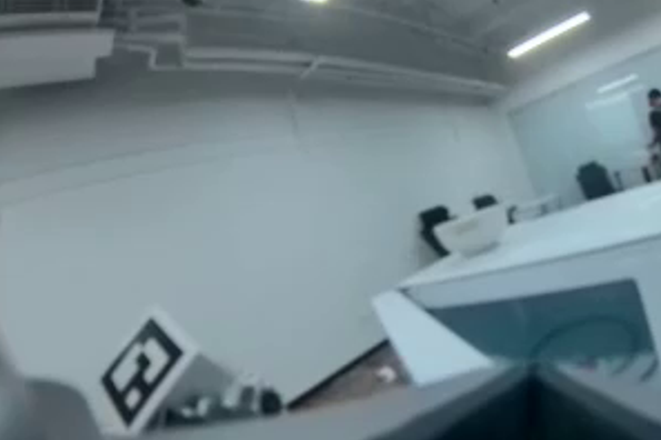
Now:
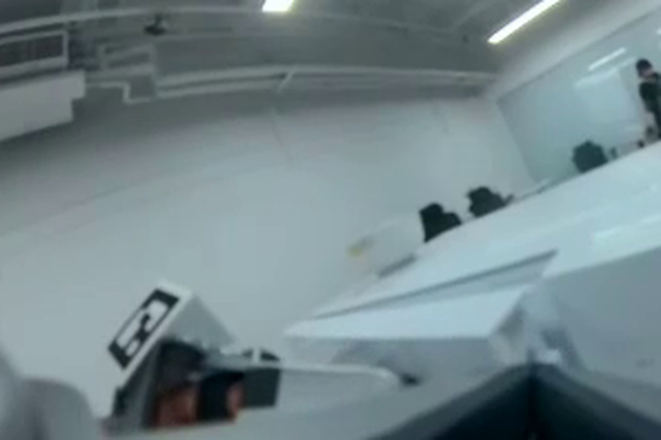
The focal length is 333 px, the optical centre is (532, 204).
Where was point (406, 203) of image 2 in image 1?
[412, 202]
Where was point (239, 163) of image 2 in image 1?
[253, 144]
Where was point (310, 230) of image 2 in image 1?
[316, 218]
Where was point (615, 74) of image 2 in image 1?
[625, 99]
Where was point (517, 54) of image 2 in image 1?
[532, 70]
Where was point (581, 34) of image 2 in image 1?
[597, 57]
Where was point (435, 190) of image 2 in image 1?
[441, 193]
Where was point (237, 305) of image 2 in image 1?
[235, 284]
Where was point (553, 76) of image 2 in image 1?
[565, 95]
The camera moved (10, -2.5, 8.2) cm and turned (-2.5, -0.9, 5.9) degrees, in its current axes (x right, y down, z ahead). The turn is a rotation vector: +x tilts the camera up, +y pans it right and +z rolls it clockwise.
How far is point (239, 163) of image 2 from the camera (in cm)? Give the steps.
Match in image 1: (253, 144)
Lens distortion: too large to triangulate
Depth ≈ 243.0 cm
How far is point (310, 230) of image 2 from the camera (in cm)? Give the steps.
Match in image 1: (316, 218)
Lens distortion: too large to triangulate
Depth ≈ 283.1 cm
